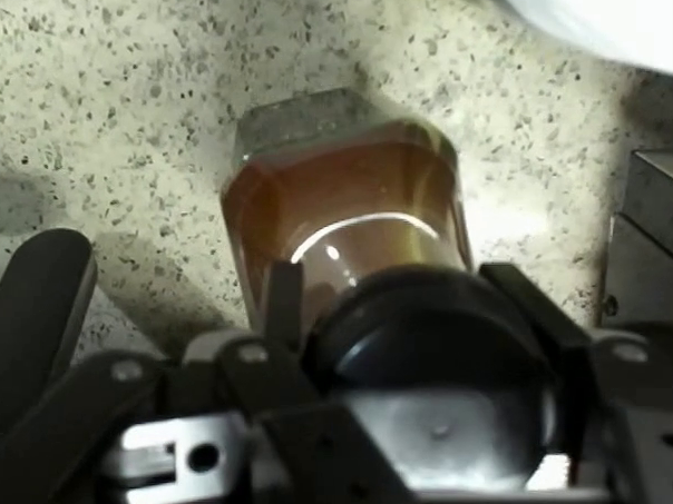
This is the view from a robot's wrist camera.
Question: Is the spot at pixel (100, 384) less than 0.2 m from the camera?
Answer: Yes.

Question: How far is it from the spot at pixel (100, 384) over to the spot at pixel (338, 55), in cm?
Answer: 24 cm.

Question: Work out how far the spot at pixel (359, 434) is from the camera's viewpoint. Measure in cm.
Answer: 10 cm.

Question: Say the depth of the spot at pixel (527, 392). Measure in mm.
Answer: 124 mm.

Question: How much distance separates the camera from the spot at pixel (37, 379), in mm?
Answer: 247 mm.

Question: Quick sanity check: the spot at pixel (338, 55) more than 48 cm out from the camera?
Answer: No.

